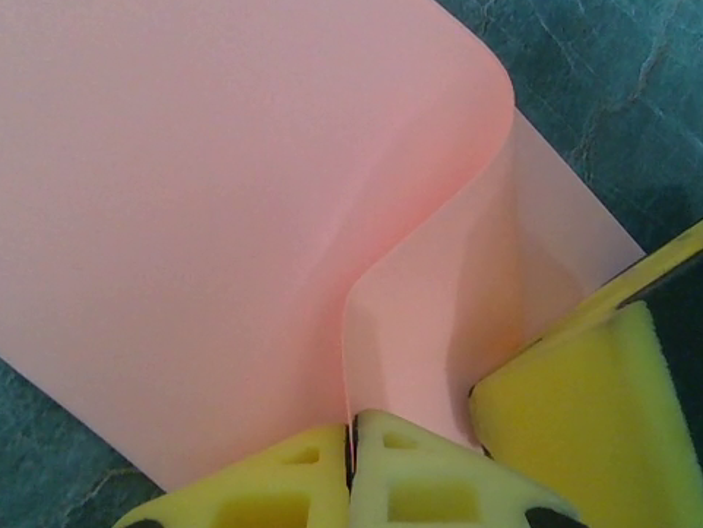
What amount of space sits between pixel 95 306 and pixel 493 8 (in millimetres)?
96

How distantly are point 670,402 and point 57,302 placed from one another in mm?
84

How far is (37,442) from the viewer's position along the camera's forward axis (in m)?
0.08

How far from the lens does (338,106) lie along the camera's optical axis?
0.10 metres

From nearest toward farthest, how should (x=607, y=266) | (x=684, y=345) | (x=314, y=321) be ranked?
(x=684, y=345), (x=314, y=321), (x=607, y=266)

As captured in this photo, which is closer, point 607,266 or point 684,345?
point 684,345

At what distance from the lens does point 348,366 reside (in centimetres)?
9.9

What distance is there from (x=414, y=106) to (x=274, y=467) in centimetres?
6.9

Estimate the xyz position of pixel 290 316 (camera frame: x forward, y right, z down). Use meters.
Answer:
(0.096, -0.010, 0.009)

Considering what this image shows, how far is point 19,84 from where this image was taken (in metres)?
0.09

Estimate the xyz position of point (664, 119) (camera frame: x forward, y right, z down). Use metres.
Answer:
(0.133, 0.074, -0.034)

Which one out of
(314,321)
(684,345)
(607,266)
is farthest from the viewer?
(607,266)

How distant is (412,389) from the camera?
10.2 cm

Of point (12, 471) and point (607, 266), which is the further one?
point (607, 266)

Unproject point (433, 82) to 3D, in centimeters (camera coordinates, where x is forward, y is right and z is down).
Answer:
(11.1, 1.6, -3.6)

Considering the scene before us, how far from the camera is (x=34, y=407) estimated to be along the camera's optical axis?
0.08m

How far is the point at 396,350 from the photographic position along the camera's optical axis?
0.10m

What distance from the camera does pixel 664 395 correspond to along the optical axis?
2.78 inches

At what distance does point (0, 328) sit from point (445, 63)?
0.293ft

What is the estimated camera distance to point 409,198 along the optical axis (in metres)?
0.11

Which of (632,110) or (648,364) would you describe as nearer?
(648,364)

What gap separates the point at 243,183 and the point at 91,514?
0.177ft

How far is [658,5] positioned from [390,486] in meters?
0.13
